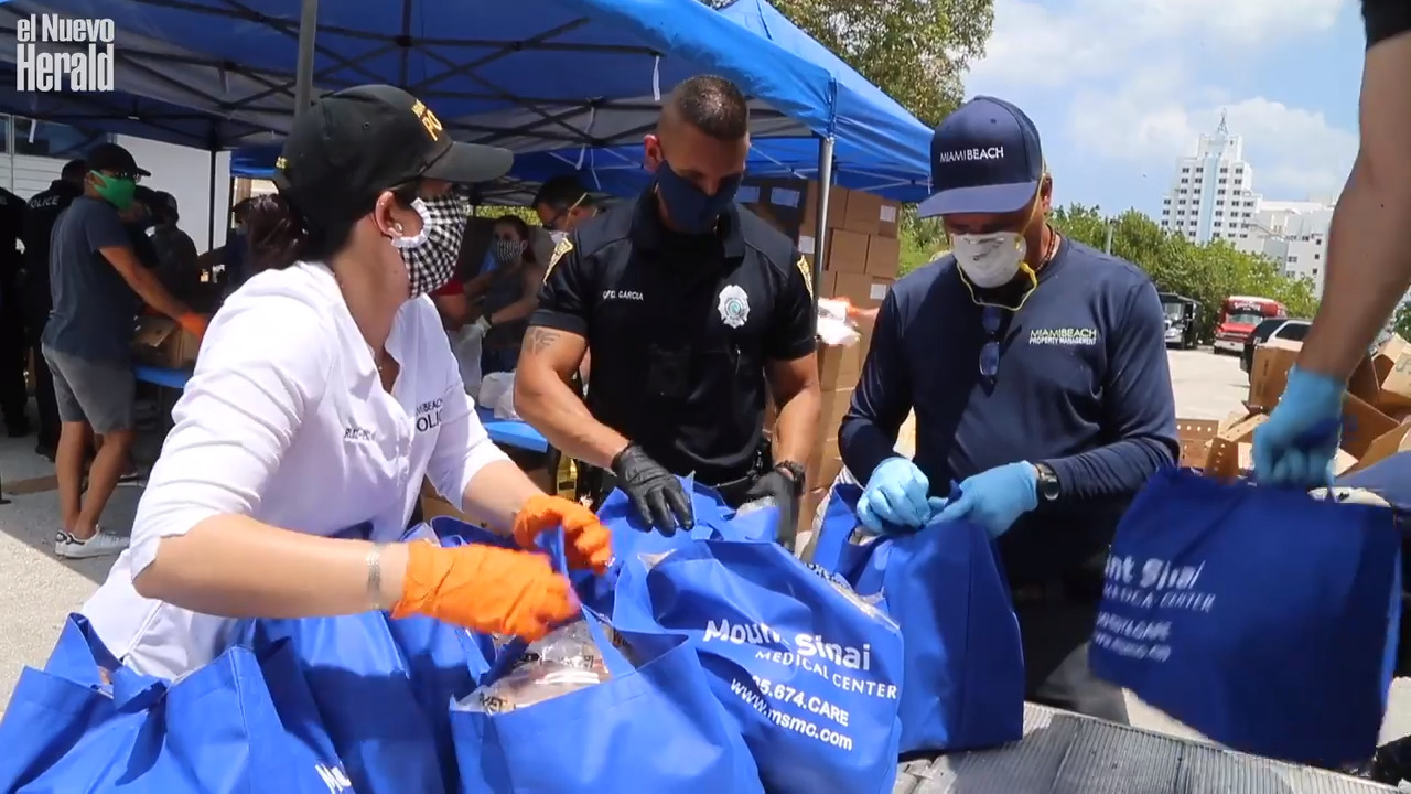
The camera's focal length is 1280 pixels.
Of the plastic bag near (544,673) and the black baseball cap near (373,153), the one farther from the camera is the black baseball cap.
Checking the blue reusable tote bag near (609,732) against the blue latex glove near (1301,432), the farther from the camera turns out to be the blue latex glove.
In this image, the depth of the spot at pixel (1402,190) is roughly 1.44 m.
